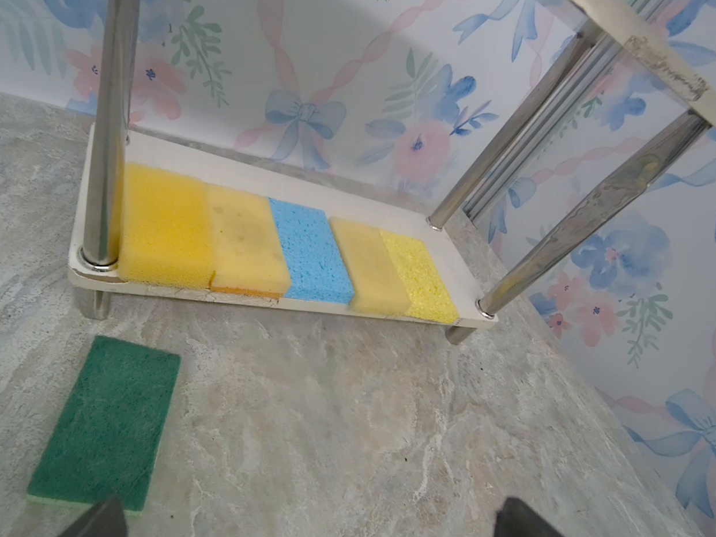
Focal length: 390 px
> If the camera turned toward the dark green scourer and badly overshot, from which edge of the view would the dark green scourer leave, right or left?
A: right B: left
A
> Is there more horizontal room between the dark green scourer and the right edge of the photo than between it and the left edge?
A: yes B: no
A
> Does the dark green scourer miss out on being the less distant of it and the pale yellow foam sponge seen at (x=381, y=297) from the lens?
A: yes B: no
B
> Which of the dark green scourer or the pale yellow foam sponge leaves more empty space between itself and the bottom of the image?
A: the pale yellow foam sponge B: the dark green scourer
A
> To make the dark green scourer as far from the camera as the pale yellow foam sponge, which way would the dark green scourer need to move, toward the camera or away from the camera?
A: toward the camera B: away from the camera
B
> If the gripper must avoid moving toward the pale yellow foam sponge, should it shift right or left in the camera image?
A: right B: left
B
